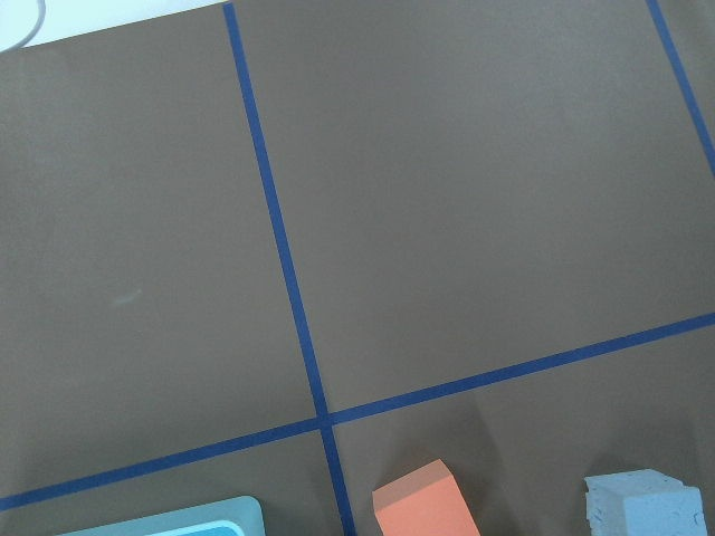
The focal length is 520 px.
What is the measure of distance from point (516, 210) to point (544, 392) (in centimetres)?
16.2

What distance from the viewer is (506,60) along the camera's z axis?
0.494m

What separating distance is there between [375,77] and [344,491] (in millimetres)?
371

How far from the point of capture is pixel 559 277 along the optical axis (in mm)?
460

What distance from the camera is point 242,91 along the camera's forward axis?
0.486 meters

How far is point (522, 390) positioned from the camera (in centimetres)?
44.4

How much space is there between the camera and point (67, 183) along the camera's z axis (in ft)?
1.540

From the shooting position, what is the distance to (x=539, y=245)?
46.5cm

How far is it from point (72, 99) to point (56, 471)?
33.1cm

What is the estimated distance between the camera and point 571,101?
488mm

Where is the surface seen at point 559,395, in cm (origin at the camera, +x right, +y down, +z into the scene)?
(17.2, 10.7, 44.3)

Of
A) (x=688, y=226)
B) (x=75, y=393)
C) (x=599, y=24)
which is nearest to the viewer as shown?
(x=75, y=393)

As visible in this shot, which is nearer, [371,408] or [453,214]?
[371,408]

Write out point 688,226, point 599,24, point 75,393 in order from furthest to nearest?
point 599,24
point 688,226
point 75,393

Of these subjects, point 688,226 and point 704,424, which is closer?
point 704,424

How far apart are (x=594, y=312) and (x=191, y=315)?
353 millimetres

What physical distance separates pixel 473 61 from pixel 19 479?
0.543 meters

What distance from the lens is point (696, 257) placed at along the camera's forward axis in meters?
0.465

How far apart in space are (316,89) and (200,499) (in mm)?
375

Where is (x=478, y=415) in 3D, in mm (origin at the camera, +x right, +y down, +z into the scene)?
(103, 124, 440)

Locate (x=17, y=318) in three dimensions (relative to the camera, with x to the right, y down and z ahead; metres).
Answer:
(-0.296, 0.042, 0.449)

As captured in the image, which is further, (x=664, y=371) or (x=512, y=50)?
(x=512, y=50)

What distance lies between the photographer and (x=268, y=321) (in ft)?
1.481
